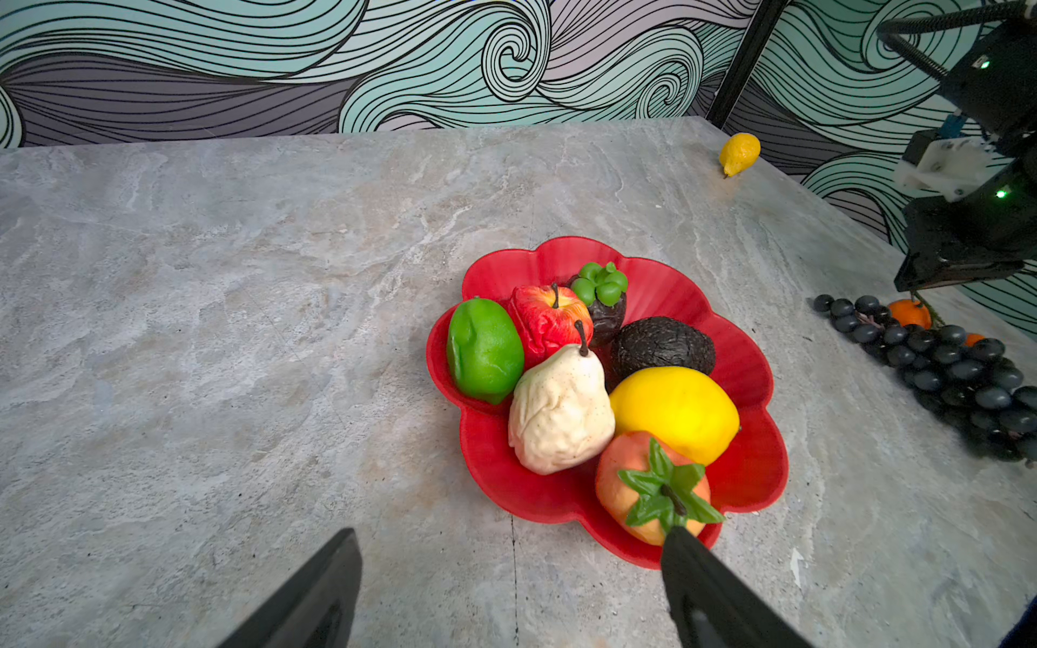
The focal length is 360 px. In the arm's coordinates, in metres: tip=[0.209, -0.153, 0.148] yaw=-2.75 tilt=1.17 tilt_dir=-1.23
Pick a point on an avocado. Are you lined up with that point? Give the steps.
Avocado: at (653, 341)
Where the gripper would land if lowered straight down: (474, 609)
Error right in the picture ≈ 0.124 m
Error up in the picture ≈ 0.152 m
Picture right, in the arm's axes = (cos(yaw), sin(yaw)) = (cos(-2.75), sin(-2.75)) = (-0.924, -0.382)
Picture up, in the arm's axes = (-sin(yaw), cos(yaw)) = (0.382, -0.924)
Move = error right · picture right + error up · picture up = 0.124 · (-0.924, -0.382) + 0.152 · (0.382, -0.924) = (-0.057, -0.188) m
Target = tip + move = (0.209, -0.153) + (-0.057, -0.188) = (0.152, -0.341) m
Distance to move = √((-0.057)² + (-0.188)²) = 0.196 m
Lined up (within 0.02 m)? 0.196 ≥ 0.02, so no
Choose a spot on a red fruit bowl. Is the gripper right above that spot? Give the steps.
Red fruit bowl: at (747, 476)
Where the gripper would land if lowered straight down: (474, 609)
Error right in the picture ≈ 0.169 m
Error up in the picture ≈ 0.062 m
Picture right, in the arm's axes = (cos(yaw), sin(yaw)) = (cos(-2.75), sin(-2.75)) = (-0.924, -0.382)
Picture up, in the arm's axes = (-sin(yaw), cos(yaw)) = (0.382, -0.924)
Move = error right · picture right + error up · picture up = 0.169 · (-0.924, -0.382) + 0.062 · (0.382, -0.924) = (-0.132, -0.122) m
Target = tip + move = (0.209, -0.153) + (-0.132, -0.122) = (0.077, -0.275) m
Distance to move = √((-0.132)² + (-0.122)²) = 0.180 m
Lined up (within 0.02 m)? 0.180 ≥ 0.02, so no
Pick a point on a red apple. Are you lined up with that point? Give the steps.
Red apple: at (545, 309)
Where the gripper would land if lowered straight down: (474, 609)
Error right in the picture ≈ 0.036 m
Error up in the picture ≈ 0.154 m
Picture right, in the arm's axes = (cos(yaw), sin(yaw)) = (cos(-2.75), sin(-2.75)) = (-0.924, -0.382)
Picture up, in the arm's axes = (-sin(yaw), cos(yaw)) = (0.382, -0.924)
Move = error right · picture right + error up · picture up = 0.036 · (-0.924, -0.382) + 0.154 · (0.382, -0.924) = (0.026, -0.156) m
Target = tip + move = (0.209, -0.153) + (0.026, -0.156) = (0.235, -0.309) m
Distance to move = √(0.026² + (-0.156)²) = 0.158 m
Lined up (within 0.02 m)? 0.158 ≥ 0.02, so no
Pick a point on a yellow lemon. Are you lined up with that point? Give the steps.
Yellow lemon: at (667, 401)
Where the gripper would land if lowered straight down: (474, 609)
Error right in the picture ≈ 0.115 m
Error up in the picture ≈ 0.098 m
Picture right, in the arm's axes = (cos(yaw), sin(yaw)) = (cos(-2.75), sin(-2.75)) = (-0.924, -0.382)
Picture up, in the arm's axes = (-sin(yaw), cos(yaw)) = (0.382, -0.924)
Move = error right · picture right + error up · picture up = 0.115 · (-0.924, -0.382) + 0.098 · (0.382, -0.924) = (-0.069, -0.134) m
Target = tip + move = (0.209, -0.153) + (-0.069, -0.134) = (0.140, -0.287) m
Distance to move = √((-0.069)² + (-0.134)²) = 0.151 m
Lined up (within 0.02 m)? 0.151 ≥ 0.02, so no
